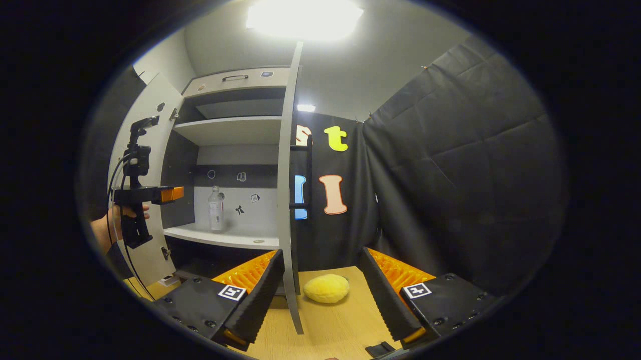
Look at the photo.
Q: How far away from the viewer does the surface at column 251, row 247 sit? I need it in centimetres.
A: It's roughly 41.8 centimetres from the lens.
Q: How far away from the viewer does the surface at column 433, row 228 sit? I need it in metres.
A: 0.636 metres.
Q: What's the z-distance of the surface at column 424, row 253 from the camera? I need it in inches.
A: I'd say 25.5 inches.
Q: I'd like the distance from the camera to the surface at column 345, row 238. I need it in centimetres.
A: It's roughly 101.1 centimetres from the lens.
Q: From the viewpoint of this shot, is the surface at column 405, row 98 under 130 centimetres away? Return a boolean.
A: true
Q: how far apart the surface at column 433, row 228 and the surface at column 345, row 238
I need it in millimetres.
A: approx 575 millimetres
